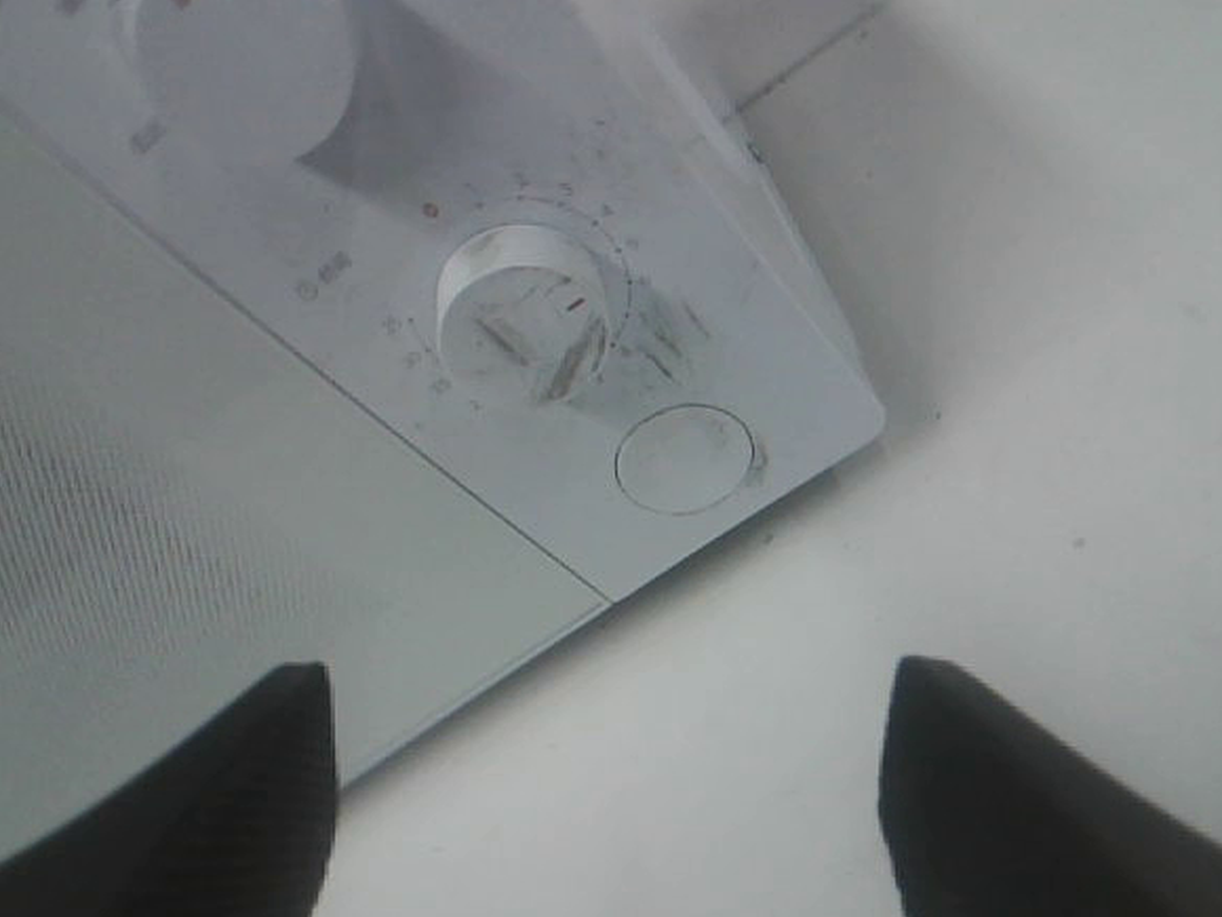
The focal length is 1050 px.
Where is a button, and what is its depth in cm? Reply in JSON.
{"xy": [687, 456], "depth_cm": 26.5}
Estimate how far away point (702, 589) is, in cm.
30.6
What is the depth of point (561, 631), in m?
0.303
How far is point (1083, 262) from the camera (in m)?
0.283
